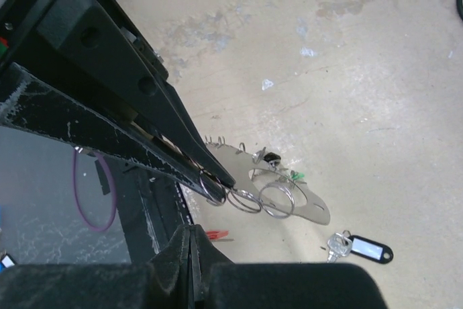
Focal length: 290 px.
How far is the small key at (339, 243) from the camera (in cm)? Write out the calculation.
True size ≈ 2.7 cm
Opposite edges: (339, 257), (340, 233)
Apparent size = √((340 - 339)² + (257 - 233)²) = 24 px
Depth = focal length · true size / apparent size = 290 · 2.7 / 24 = 32.6 cm
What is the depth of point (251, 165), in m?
0.200
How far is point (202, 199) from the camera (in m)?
0.424
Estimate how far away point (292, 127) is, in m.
0.394
